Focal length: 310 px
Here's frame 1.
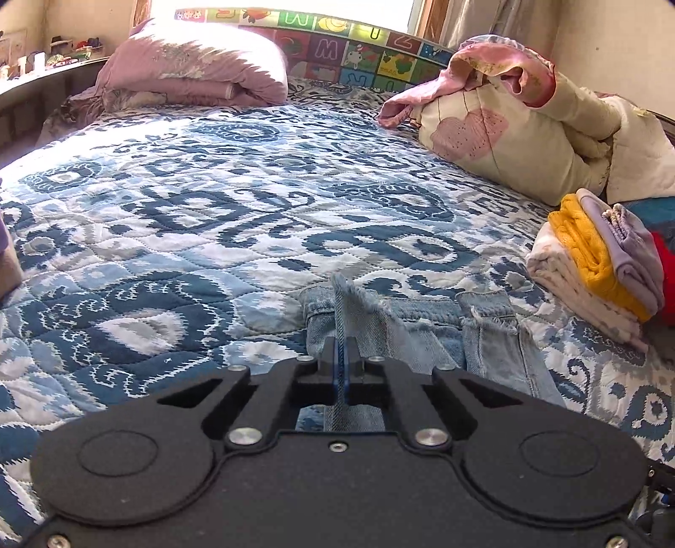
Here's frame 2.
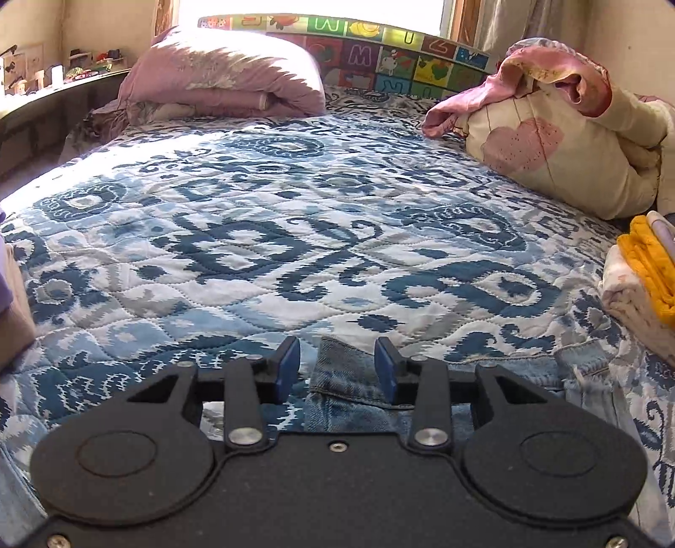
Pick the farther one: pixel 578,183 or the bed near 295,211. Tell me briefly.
Farther: pixel 578,183
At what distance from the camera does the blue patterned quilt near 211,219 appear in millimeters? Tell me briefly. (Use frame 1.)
I'd estimate 335 mm.
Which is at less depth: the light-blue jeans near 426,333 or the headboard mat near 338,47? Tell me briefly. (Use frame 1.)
I'd say the light-blue jeans.
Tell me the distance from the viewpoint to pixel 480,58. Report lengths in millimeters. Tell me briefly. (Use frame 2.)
1093 mm from the camera.
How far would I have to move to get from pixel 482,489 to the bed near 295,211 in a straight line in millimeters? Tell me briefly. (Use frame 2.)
My estimate is 360 mm.
